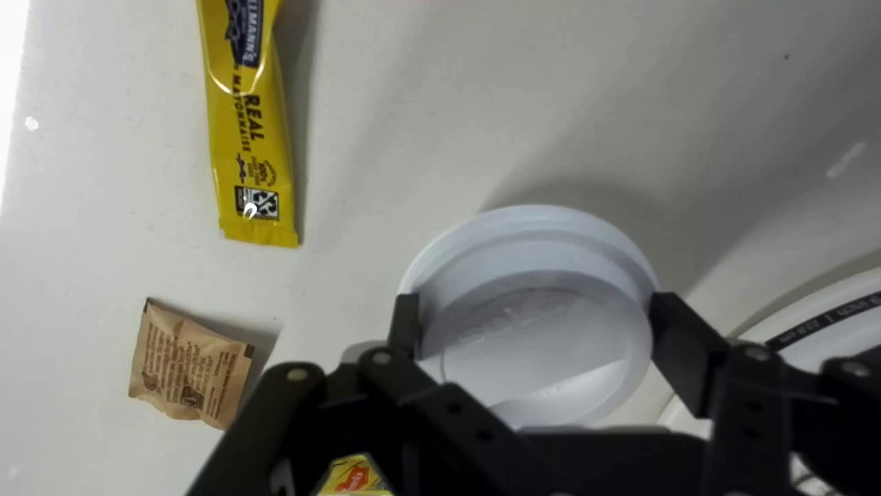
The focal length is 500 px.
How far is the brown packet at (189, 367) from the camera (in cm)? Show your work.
True size ≈ 4.8 cm
Edges: (135, 349), (244, 387)
Apparent size = sqrt((244 - 135)^2 + (387 - 349)^2) = 115 px
Depth = focal length * true size / apparent size = 500 * 4.8 / 115 = 20.9 cm
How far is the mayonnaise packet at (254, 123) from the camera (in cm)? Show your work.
True size ≈ 2.5 cm
Edges: (208, 126), (287, 121)
Apparent size = sqrt((287 - 208)^2 + (126 - 121)^2) = 79 px
Depth = focal length * true size / apparent size = 500 * 2.5 / 79 = 15.8 cm
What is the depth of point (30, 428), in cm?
23.9
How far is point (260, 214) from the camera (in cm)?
17.9
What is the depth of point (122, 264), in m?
0.193
